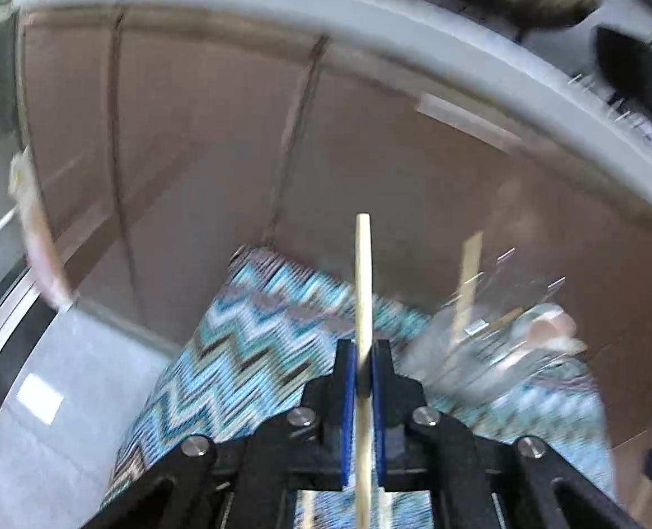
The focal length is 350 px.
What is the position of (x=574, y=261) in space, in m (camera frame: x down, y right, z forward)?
(-0.002, 0.305, 0.345)

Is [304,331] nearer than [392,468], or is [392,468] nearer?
[392,468]

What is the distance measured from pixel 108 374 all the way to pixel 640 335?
1.15 meters

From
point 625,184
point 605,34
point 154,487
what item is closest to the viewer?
point 154,487

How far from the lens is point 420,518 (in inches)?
10.43

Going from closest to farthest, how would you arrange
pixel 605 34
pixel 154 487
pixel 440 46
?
1. pixel 154 487
2. pixel 440 46
3. pixel 605 34

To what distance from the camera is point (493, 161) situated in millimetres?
297

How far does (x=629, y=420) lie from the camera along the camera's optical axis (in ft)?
1.96

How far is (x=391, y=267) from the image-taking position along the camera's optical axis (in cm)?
42.4

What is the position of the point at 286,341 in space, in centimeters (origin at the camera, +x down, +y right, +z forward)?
(8.6, -4.4, 37.5)

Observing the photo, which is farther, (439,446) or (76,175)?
(76,175)

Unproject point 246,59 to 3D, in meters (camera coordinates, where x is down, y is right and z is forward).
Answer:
(-0.199, -0.083, 0.288)

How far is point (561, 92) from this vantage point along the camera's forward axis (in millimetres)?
225

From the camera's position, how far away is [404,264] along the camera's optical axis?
415mm

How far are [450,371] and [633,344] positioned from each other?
1.383 feet

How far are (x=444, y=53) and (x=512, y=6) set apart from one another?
0.29 metres

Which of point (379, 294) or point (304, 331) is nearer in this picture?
point (304, 331)

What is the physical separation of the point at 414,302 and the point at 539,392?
0.777ft

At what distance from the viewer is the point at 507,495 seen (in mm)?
62

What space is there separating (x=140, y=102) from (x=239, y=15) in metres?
0.17

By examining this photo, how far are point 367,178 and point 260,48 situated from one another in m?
0.17

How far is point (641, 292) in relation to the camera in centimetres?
34.4

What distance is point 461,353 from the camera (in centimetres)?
32.0
